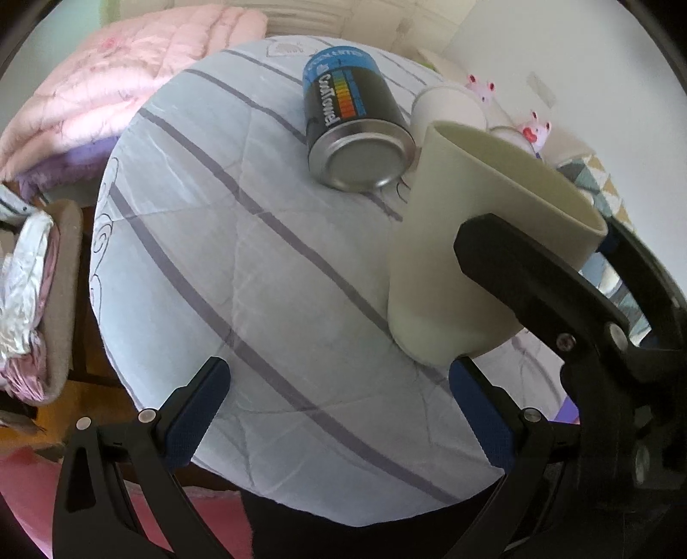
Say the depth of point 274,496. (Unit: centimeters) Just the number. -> 10.1
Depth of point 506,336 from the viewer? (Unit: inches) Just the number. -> 3.5
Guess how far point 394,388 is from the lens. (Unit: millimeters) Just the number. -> 131
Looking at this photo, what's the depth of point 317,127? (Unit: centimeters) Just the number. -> 12.8
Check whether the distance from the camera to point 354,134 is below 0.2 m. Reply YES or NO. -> YES
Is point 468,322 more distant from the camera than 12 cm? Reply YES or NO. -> NO
